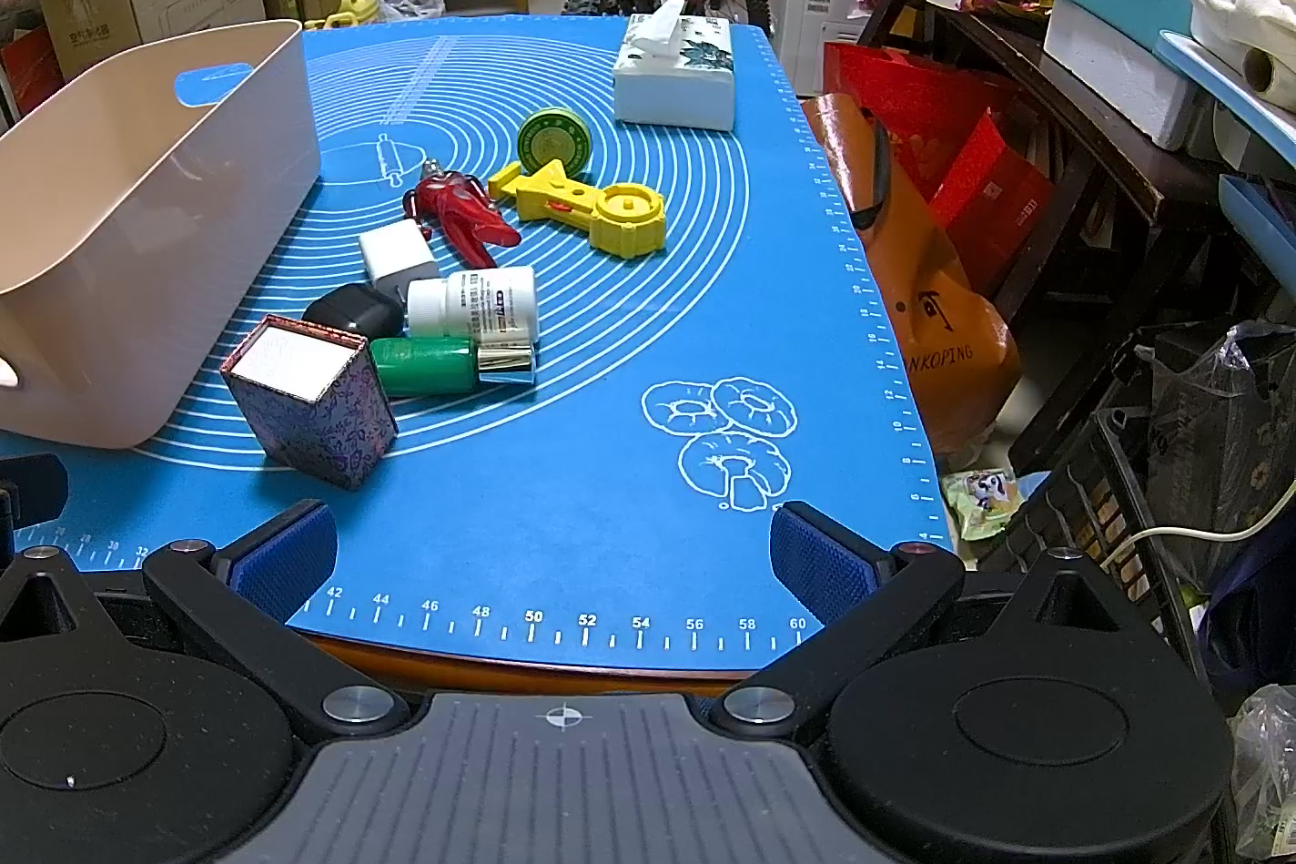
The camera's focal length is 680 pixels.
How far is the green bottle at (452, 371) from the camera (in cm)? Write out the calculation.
True size ≈ 2.5 cm
Opposite edges: (452, 337), (453, 394)
Size in pixels = sqrt((453 - 452)^2 + (394 - 337)^2) = 57 px
Depth = focal length * true size / size in pixels = 680 * 2.5 / 57 = 29.8 cm
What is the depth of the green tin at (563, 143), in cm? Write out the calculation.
True size ≈ 4.6 cm
Opposite edges: (517, 138), (590, 146)
Size in pixels = sqrt((590 - 517)^2 + (146 - 138)^2) = 73 px
Depth = focal length * true size / size in pixels = 680 * 4.6 / 73 = 42.8 cm
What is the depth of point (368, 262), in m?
0.349
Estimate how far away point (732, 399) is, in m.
0.303
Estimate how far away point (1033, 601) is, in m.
0.069
